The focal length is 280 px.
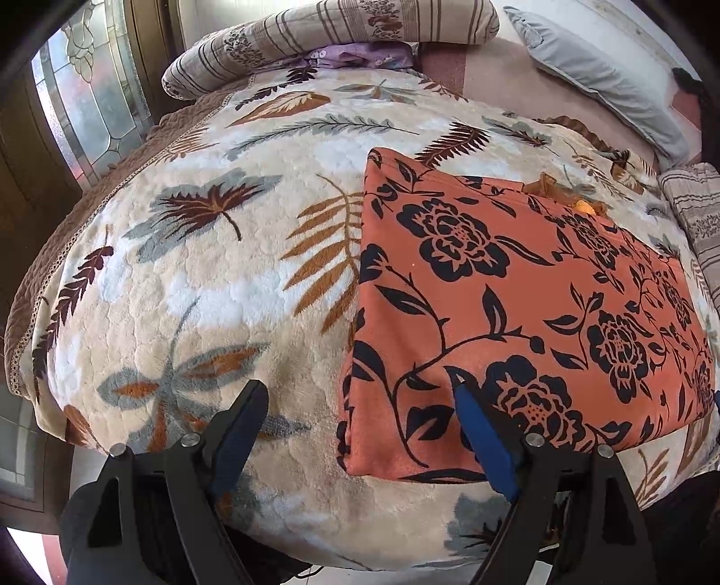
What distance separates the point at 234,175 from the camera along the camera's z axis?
0.246 metres

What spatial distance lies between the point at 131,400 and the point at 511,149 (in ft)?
1.718

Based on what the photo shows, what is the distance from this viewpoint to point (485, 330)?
142 millimetres

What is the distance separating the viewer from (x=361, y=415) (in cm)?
10.9

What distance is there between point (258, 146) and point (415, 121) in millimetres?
227

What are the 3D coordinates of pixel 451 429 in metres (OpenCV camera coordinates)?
(0.043, 0.056, 0.115)

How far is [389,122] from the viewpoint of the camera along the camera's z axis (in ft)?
1.078

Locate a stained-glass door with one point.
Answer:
(85, 90)

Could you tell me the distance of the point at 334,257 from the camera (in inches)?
7.40

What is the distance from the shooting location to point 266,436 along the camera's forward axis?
13.0 cm

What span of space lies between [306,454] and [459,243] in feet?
0.522

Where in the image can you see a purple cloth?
[360,56]

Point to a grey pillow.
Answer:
(598,76)

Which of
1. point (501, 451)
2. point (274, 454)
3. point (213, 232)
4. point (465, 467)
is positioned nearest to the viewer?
point (501, 451)

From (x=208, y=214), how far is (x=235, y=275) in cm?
8.6

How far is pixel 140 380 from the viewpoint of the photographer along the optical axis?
139mm

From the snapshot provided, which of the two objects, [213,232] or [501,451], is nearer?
[501,451]

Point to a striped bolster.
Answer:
[338, 32]

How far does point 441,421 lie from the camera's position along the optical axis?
116 mm

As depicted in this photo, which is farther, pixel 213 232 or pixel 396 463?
pixel 213 232

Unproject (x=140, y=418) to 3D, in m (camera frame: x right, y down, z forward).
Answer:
(-0.143, 0.071, 0.128)
